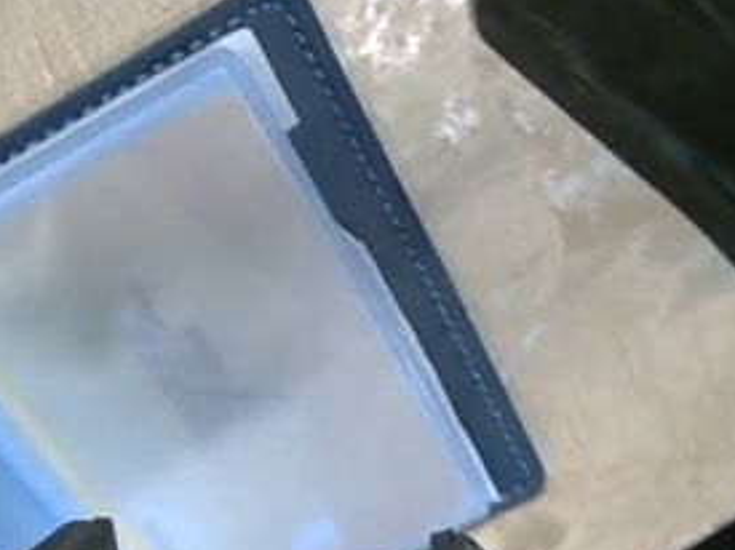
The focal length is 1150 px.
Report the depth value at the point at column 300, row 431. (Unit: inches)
Approximately 7.7 in
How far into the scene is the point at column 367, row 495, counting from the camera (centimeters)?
Approximately 20.5 cm
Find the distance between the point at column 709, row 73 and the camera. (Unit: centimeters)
Approximately 8.0 cm
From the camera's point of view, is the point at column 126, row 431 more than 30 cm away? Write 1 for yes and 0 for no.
0
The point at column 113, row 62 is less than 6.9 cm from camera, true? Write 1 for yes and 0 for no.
0
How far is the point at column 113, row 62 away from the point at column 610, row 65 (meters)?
Approximately 0.096 m
